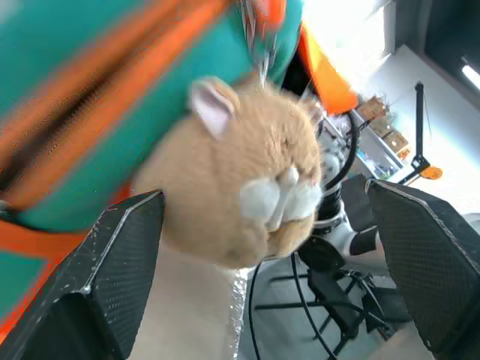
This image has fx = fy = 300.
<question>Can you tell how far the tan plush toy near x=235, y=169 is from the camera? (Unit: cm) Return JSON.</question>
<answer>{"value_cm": 9.8}</answer>
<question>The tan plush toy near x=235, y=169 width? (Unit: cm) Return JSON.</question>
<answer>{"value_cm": 6.6}</answer>
